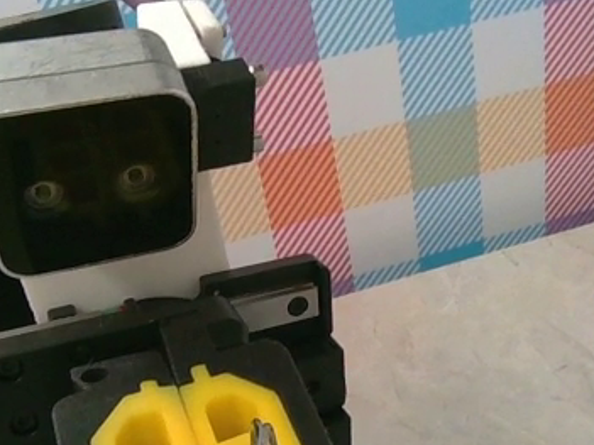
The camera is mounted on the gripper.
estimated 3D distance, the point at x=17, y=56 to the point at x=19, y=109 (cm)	1.5
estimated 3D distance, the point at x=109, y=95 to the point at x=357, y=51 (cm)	63.8
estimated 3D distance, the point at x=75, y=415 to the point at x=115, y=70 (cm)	6.8
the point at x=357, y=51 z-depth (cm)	72.7
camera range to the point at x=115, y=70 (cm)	12.1
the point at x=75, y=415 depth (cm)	12.9
